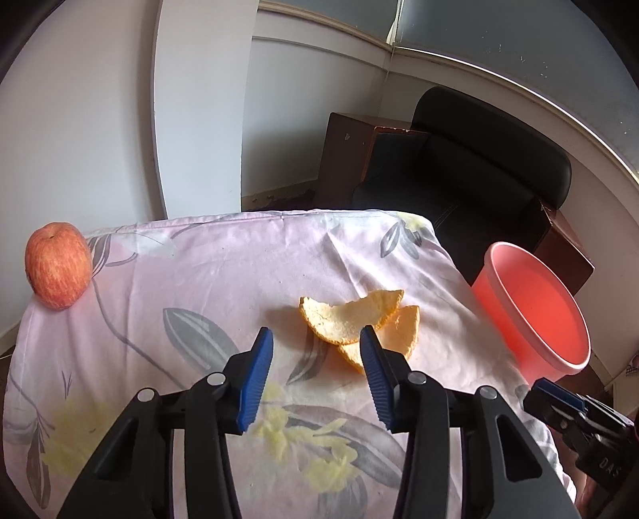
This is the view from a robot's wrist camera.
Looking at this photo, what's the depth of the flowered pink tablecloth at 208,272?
About 21.1cm.
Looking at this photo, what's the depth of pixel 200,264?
About 21.5cm.
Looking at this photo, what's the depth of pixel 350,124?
About 65.6cm.
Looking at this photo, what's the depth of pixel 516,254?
About 29.8cm.
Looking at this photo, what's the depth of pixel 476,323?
About 20.4cm.
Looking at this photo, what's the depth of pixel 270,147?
About 102.5cm.
